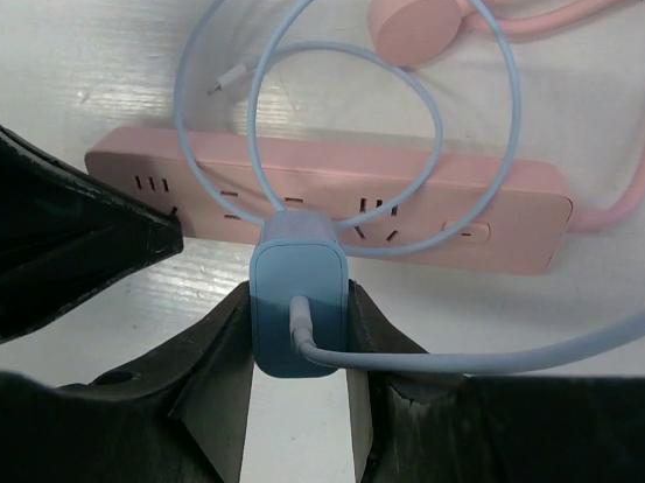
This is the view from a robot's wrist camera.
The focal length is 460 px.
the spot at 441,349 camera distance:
0.227 meters
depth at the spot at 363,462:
0.100 meters
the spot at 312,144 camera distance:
0.195 meters
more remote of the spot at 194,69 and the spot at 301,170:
the spot at 194,69
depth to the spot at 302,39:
0.215 meters
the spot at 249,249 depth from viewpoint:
0.232 meters
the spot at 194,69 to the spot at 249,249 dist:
0.093 meters
